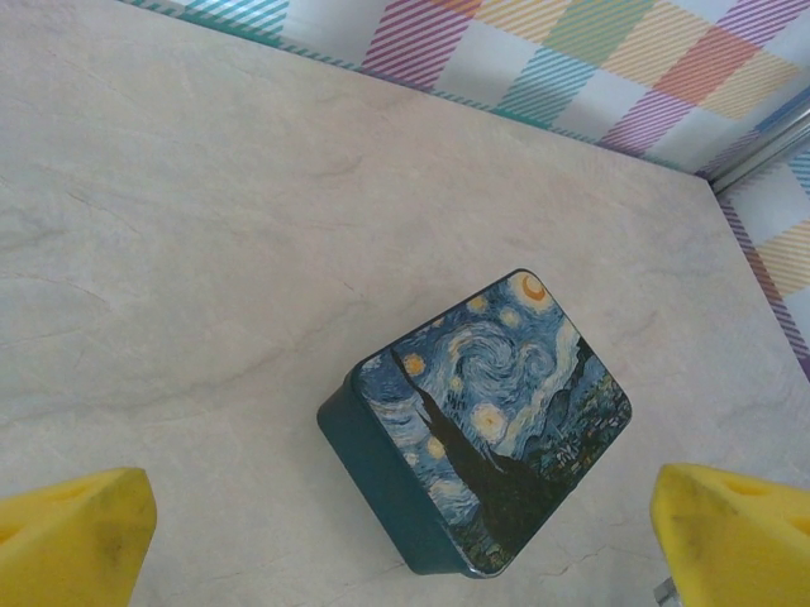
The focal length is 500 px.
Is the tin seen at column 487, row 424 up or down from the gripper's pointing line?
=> down
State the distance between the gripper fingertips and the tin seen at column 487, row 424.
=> 0.200 m
